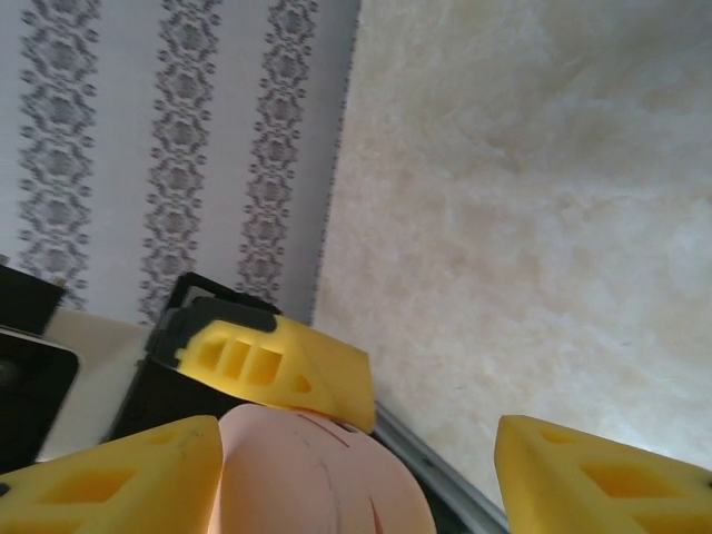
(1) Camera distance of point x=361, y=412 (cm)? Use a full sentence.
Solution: In camera coordinates, point x=361, y=412 has a depth of 12 cm.
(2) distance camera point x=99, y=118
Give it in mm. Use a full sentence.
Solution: The camera sees point x=99, y=118 at a depth of 529 mm.
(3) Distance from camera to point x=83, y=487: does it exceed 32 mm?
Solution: yes
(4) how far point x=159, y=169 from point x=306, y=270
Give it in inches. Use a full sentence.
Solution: Between point x=159, y=169 and point x=306, y=270, the distance is 11 in.
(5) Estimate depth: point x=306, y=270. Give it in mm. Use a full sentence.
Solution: Point x=306, y=270 lies at roughly 727 mm from the camera.
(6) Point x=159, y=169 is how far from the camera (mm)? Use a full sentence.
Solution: Point x=159, y=169 has a depth from the camera of 578 mm.
